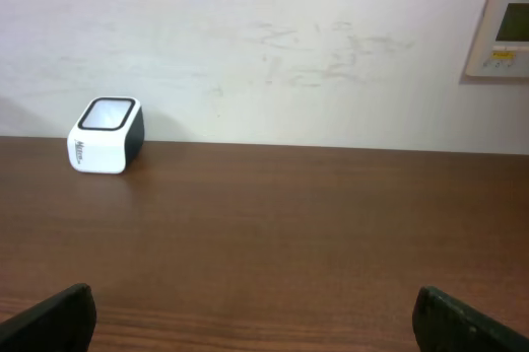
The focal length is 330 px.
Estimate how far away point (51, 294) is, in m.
0.308
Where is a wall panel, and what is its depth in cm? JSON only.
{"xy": [525, 36], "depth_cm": 53.5}
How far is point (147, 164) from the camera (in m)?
0.546
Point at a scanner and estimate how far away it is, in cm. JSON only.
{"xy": [106, 134], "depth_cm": 49.3}
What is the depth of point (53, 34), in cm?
55.4
